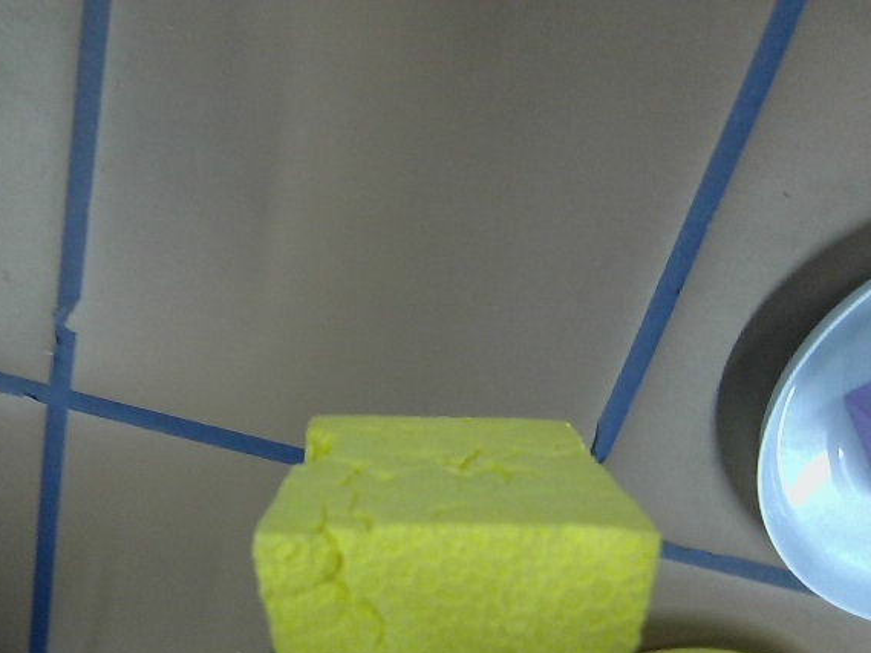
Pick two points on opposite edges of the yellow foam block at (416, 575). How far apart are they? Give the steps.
Physical size ≈ 6.1 cm
Endpoints: (256, 575), (654, 575)
Size in the image = 654 - 256 = 398 px
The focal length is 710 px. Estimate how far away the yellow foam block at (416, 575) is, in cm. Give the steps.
Distance from the camera = focal length * physical size / size in the image = 710 * 6.1 / 398 = 10.9 cm
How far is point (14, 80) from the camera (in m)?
0.274
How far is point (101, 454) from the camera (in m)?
0.336
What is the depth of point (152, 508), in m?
0.346
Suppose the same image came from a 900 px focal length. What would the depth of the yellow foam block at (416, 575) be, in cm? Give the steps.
Distance from the camera = focal length * physical size / size in the image = 900 * 6.1 / 398 = 13.8 cm
